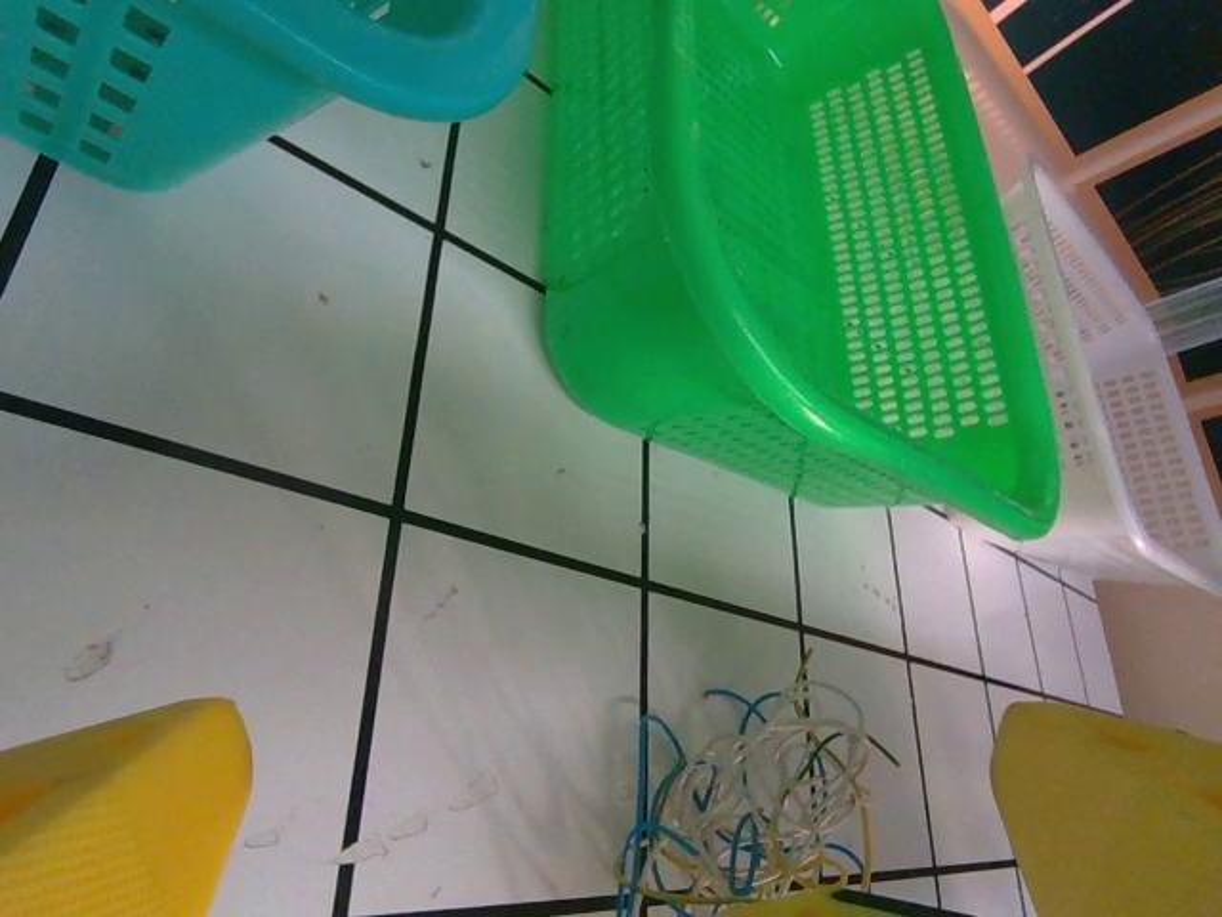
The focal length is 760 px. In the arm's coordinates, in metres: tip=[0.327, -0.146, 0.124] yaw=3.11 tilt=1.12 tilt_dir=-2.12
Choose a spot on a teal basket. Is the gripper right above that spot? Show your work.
Teal basket: at (134, 90)
Spot straight below the gripper: (251, 769)
Error right in the picture ~ -0.066 m
Error up in the picture ~ 0.111 m
Picture right, in the arm's axes = (cos(yaw), sin(yaw)) = (cos(3.11), sin(3.11)) = (-1.000, 0.032)
Picture up, in the arm's axes = (-sin(yaw), cos(yaw)) = (-0.032, -1.000)
Move = error right * picture right + error up * picture up = -0.066 * (-1.000, 0.032) + 0.111 * (-0.032, -1.000) = (0.062, -0.113) m
New position = tip + move = (0.327, -0.146) + (0.062, -0.113) = (0.389, -0.259) m
Distance to move = sqrt(0.062**2 + (-0.113)**2) = 0.129 m
Lined up (within 0.02 m)? 0.129 >= 0.02, so no
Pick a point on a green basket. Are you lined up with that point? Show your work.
Green basket: at (787, 295)
Spot straight below the gripper: (251, 769)
Error right in the picture ~ 0.228 m
Error up in the picture ~ 0.243 m
Picture right, in the arm's axes = (cos(yaw), sin(yaw)) = (cos(3.11), sin(3.11)) = (-1.000, 0.032)
Picture up, in the arm's axes = (-sin(yaw), cos(yaw)) = (-0.032, -1.000)
Move = error right * picture right + error up * picture up = 0.228 * (-1.000, 0.032) + 0.243 * (-0.032, -1.000) = (-0.236, -0.236) m
New position = tip + move = (0.327, -0.146) + (-0.236, -0.236) = (0.091, -0.382) m
Distance to move = sqrt((-0.236)**2 + (-0.236)**2) = 0.334 m
Lined up (within 0.02 m)? 0.334 >= 0.02, so no
